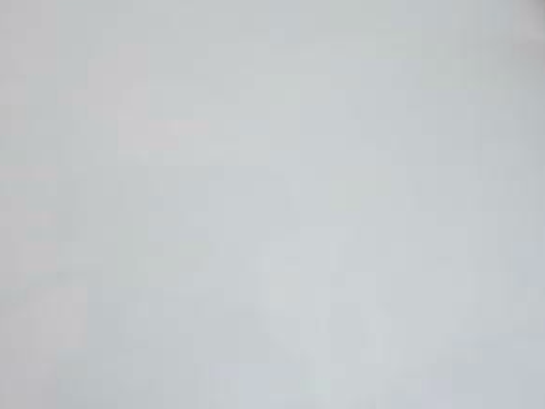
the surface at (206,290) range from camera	28.6 cm.
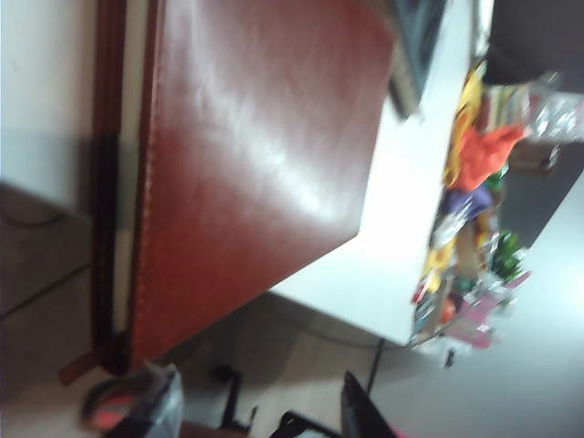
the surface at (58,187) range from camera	11.1 cm.
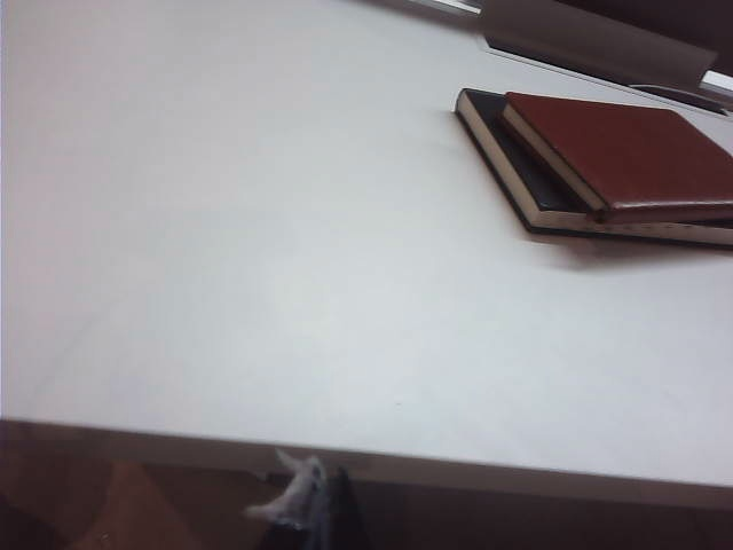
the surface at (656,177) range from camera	39.7 cm.
